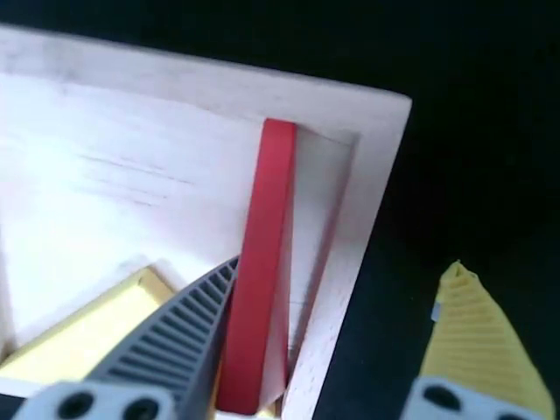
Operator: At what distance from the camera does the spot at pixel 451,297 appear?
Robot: 10.4cm
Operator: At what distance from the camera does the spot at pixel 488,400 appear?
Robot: 6.9cm
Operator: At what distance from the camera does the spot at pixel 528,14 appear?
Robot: 9.1cm
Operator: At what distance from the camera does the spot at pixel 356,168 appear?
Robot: 10.3cm
